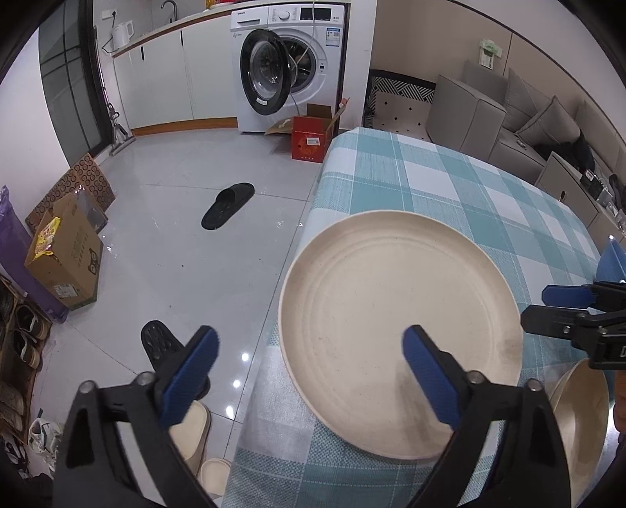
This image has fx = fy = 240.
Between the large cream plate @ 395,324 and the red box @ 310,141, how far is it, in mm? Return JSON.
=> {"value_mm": 1063}
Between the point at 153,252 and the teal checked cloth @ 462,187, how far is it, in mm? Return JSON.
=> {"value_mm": 940}
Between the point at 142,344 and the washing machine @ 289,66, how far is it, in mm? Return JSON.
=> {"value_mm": 1140}
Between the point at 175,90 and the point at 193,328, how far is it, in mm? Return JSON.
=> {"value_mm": 1623}
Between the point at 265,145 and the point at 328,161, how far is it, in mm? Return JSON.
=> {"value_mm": 1105}
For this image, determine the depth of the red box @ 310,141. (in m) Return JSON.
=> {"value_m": 1.033}
